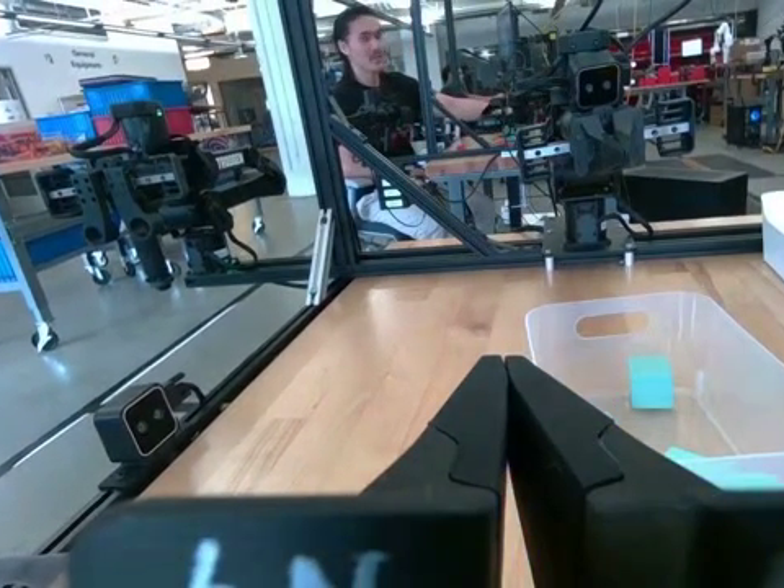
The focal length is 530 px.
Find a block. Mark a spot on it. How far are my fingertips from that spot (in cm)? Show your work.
Where the fingertips would meet: at (510, 379), depth ≈ 10.9 cm
Block: at (649, 366), depth ≈ 41.2 cm
Ahead = object depth - fingertip depth = 41.2 - 10.9 = 30.3 cm
Right of the fingertips ≈ 13.8 cm
Down from the fingertips ≈ 4.2 cm
Total distance = √(ahead² + right² + down²) = √(30.3² + 13.8² + 4.2²) = 33.6 cm
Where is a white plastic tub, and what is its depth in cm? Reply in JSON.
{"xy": [750, 417], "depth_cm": 34.9}
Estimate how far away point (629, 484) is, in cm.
5.8
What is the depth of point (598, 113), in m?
0.561
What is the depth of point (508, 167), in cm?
197.3
